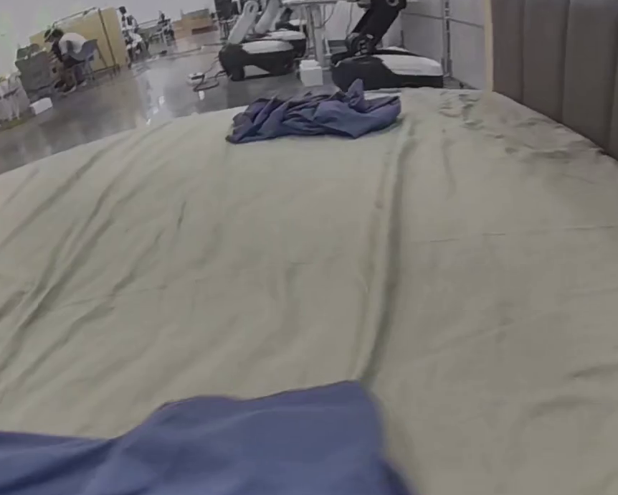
(1) Could you estimate how far point x=149, y=415 is from the camera? Roughly is fine. Answer in a sentence.
Solution: Point x=149, y=415 appears at a camera distance of 27 centimetres.
(2) Could you estimate how far point x=107, y=49 is from the camera? Roughly is fine. Answer in a sentence.
Solution: Point x=107, y=49 appears at a camera distance of 598 centimetres.
(3) Could you estimate how far point x=165, y=270 is from the camera? Roughly is fine. Answer in a sentence.
Solution: Point x=165, y=270 appears at a camera distance of 44 centimetres.
(4) Could you estimate how far point x=488, y=390 is from the camera? Roughly is fine. Answer in a sentence.
Solution: Point x=488, y=390 appears at a camera distance of 29 centimetres.
